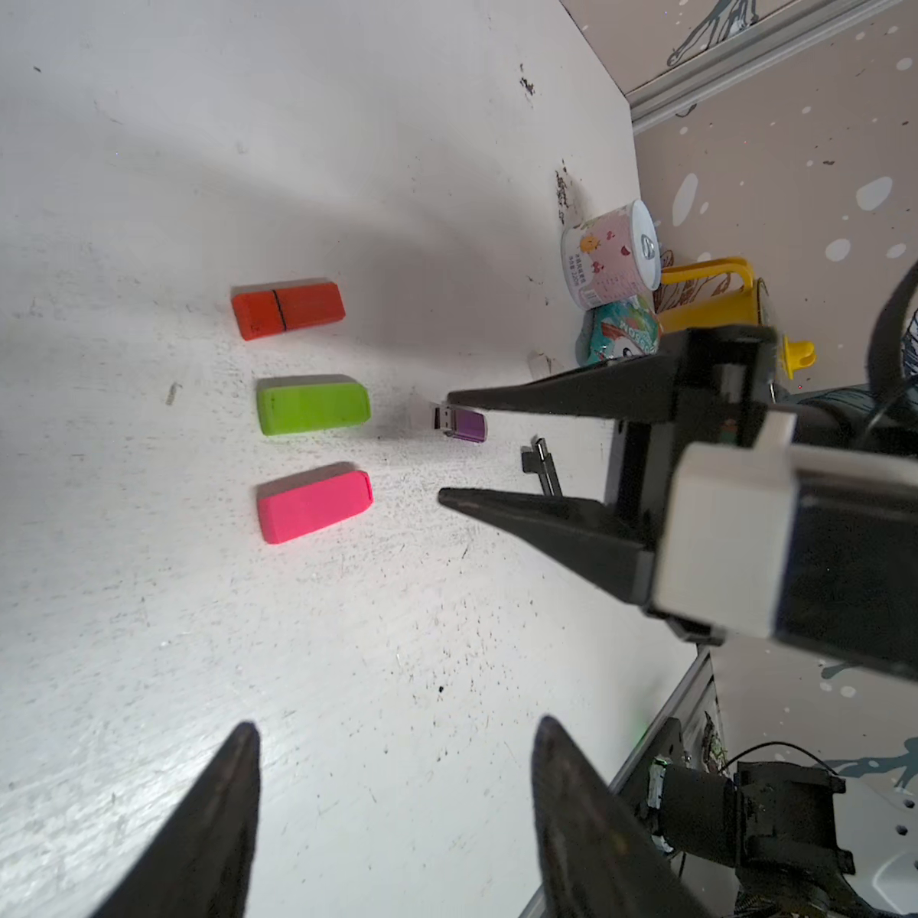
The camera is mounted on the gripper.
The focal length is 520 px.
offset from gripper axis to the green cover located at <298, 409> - 4 cm left, 0 cm up.
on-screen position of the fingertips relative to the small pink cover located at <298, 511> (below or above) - Below.
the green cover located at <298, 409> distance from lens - 21 cm.
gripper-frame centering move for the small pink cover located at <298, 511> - 4 cm left, 3 cm down.
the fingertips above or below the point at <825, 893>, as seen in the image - Above.
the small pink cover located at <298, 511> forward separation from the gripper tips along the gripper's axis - 11 cm.
